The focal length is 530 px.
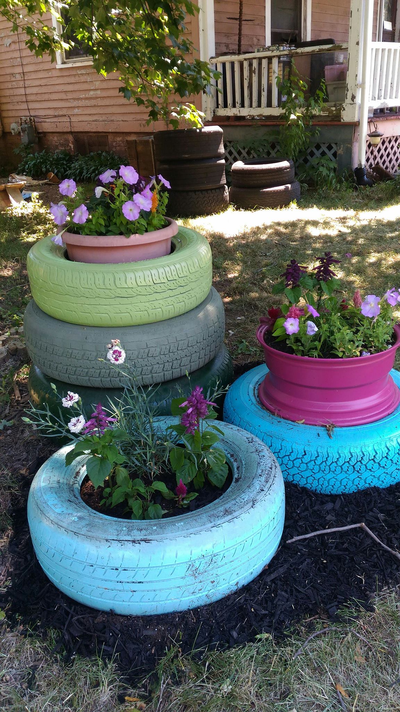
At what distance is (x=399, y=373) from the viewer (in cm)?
258

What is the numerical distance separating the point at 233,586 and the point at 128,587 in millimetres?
349

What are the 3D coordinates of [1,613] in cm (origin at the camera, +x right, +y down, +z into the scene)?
(-67, 87, 179)

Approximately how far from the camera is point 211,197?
7.16 metres

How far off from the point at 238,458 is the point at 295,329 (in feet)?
1.84

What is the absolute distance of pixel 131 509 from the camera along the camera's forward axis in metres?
1.92

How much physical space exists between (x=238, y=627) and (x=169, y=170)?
20.9ft

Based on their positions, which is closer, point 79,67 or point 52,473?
point 52,473

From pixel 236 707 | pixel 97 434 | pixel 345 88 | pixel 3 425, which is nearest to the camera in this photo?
pixel 236 707

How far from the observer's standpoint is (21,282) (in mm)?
5141

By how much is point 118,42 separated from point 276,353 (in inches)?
139

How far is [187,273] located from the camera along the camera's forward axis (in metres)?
2.43

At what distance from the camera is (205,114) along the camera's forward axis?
916 centimetres

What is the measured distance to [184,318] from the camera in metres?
2.46

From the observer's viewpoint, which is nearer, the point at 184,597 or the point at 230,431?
the point at 184,597

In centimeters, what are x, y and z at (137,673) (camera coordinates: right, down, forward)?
(-19, 94, 158)

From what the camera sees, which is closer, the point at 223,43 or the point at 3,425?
the point at 3,425

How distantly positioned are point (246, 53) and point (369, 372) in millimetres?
8284

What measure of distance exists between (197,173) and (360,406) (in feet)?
18.2

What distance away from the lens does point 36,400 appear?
2645 mm

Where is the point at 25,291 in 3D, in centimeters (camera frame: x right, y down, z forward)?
(-160, -59, 489)

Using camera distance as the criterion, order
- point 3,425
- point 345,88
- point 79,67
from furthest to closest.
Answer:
point 79,67, point 345,88, point 3,425

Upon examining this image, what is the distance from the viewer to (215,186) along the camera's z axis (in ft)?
23.6
